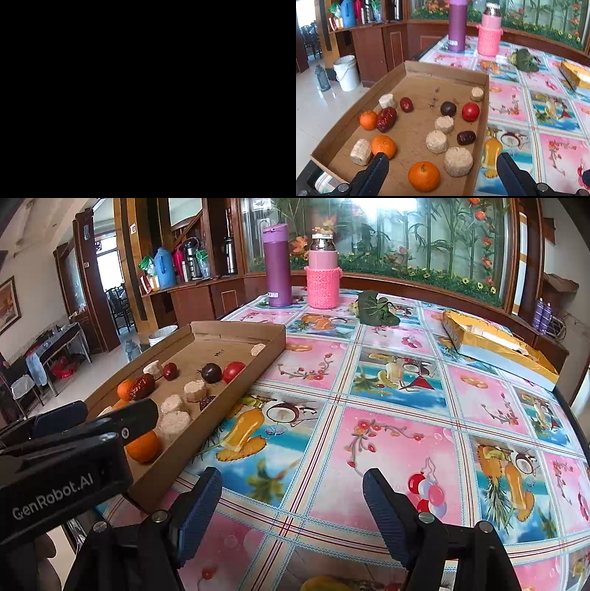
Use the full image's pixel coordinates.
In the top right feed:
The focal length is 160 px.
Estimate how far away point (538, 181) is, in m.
0.176
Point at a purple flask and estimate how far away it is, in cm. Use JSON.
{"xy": [456, 21], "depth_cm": 47.8}
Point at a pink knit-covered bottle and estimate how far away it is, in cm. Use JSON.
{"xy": [489, 34], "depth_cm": 46.7}
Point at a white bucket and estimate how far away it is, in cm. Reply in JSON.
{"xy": [346, 73], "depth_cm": 157.9}
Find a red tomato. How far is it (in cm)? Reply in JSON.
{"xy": [471, 111], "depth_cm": 25.4}
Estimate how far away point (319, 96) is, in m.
1.628
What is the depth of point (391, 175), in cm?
18.3
